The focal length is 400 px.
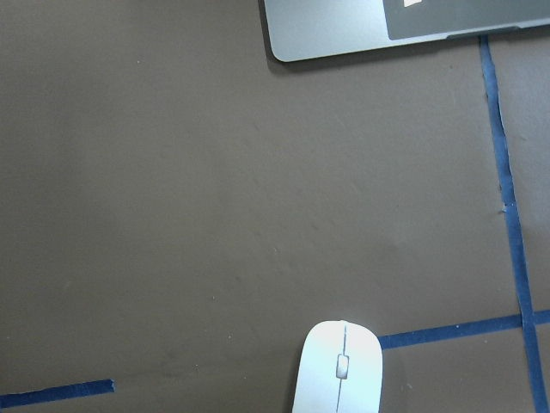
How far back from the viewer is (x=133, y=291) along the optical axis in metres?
0.29

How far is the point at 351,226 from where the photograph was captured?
29.3 centimetres

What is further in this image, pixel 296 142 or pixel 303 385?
pixel 296 142

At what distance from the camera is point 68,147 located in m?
0.29

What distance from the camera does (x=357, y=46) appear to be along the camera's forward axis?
292 millimetres

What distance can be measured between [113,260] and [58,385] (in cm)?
9.9

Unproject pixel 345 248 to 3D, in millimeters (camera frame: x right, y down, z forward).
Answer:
(51, 29, 292)

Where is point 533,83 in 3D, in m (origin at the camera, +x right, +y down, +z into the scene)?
(0.191, -0.093, 0.295)

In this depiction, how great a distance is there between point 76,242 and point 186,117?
4.79 inches

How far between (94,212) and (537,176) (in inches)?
12.85

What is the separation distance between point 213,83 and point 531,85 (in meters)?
0.23

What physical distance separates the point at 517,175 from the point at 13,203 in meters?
0.37

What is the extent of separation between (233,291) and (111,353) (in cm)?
9.9

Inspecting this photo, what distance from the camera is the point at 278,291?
0.29 meters

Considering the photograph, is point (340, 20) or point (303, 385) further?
point (340, 20)

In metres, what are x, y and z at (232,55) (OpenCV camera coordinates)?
(-0.032, -0.113, 0.295)

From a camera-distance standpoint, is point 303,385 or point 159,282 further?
point 159,282

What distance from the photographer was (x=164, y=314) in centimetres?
29.1

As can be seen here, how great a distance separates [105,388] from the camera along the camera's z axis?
0.951 ft

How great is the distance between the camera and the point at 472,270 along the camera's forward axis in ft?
0.96

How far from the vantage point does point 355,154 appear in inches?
11.56
